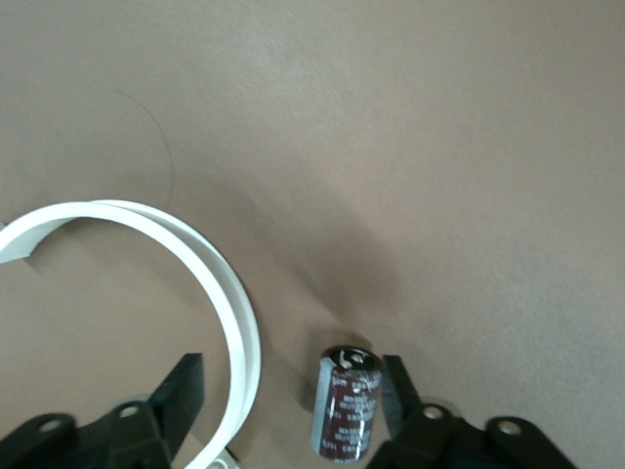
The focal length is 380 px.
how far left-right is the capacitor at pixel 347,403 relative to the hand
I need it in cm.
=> Right by 2.5 centimeters
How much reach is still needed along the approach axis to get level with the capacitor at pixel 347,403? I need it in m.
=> 0.006 meters
